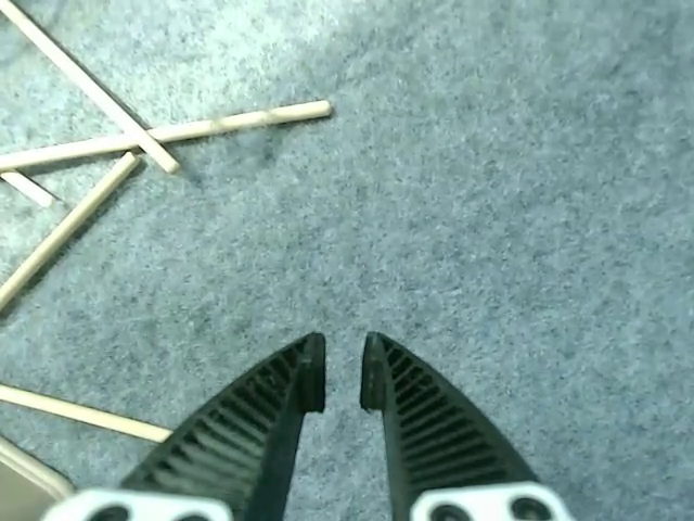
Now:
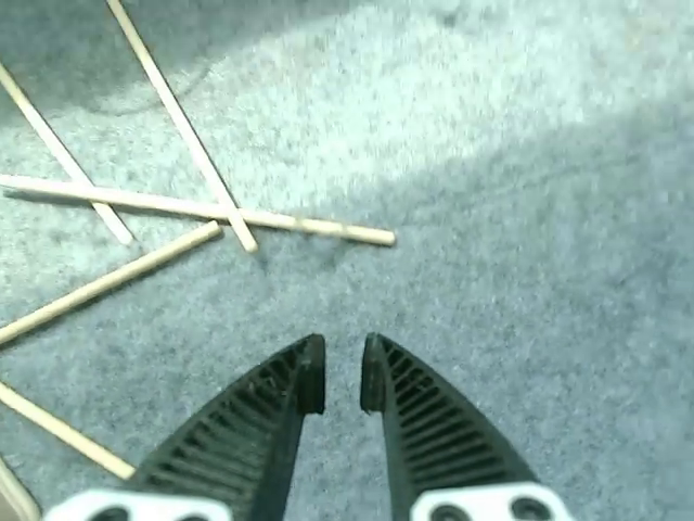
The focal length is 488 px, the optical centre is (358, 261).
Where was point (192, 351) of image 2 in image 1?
[153, 294]
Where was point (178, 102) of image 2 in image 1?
[49, 35]
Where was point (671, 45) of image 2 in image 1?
out of view
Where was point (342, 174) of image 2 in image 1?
[251, 52]
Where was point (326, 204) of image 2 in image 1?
[244, 92]
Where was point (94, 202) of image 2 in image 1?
[2, 173]
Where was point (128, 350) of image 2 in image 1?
[90, 312]
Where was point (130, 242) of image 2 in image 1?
[52, 203]
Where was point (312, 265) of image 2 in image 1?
[249, 165]
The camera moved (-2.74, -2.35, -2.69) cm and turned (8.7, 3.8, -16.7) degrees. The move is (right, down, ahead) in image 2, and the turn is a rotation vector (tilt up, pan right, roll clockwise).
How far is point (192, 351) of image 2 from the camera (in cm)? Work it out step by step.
In image 1: (153, 294)
Lens distortion: small
With the camera's turn undone = (153, 294) rotated by (-8.7, -3.8, 16.7) degrees = (99, 302)
Shift in x = 99 - 192 = -93 px
Pixels from centre = 99 - 358 = -259 px
Depth = (focal length * move right - pixels from centre * move ahead) / shift = (488 * (-2.74) - (-259) * (-2.69)) / (-93) = (-1337.12 - 696.71) / (-93) = -2033.83 / (-93) = 21.9 cm
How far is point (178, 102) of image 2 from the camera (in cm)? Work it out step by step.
In image 1: (49, 35)
Lens distortion: small
With the camera's turn undone = (49, 35) rotated by (-8.7, -3.8, 16.7) degrees = (92, 33)
Shift in x = 92 - 178 = -86 px
Pixels from centre = 92 - 358 = -266 px
Depth = (focal length * move right - pixels from centre * move ahead) / shift = (488 * (-2.74) - (-266) * (-2.69)) / (-86) = (-1337.12 - 715.54) / (-86) = -2052.66 / (-86) = 23.9 cm
